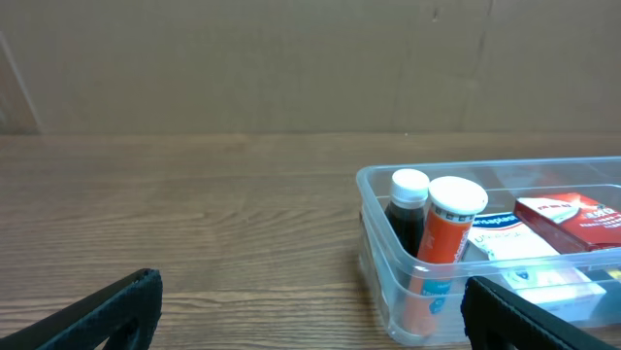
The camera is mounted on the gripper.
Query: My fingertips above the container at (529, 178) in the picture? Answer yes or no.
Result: no
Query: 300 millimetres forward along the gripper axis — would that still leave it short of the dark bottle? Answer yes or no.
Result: no
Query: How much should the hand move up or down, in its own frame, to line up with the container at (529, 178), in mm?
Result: down 78 millimetres
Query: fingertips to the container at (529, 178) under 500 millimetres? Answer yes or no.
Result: yes
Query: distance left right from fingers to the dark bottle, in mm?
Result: right 79 millimetres
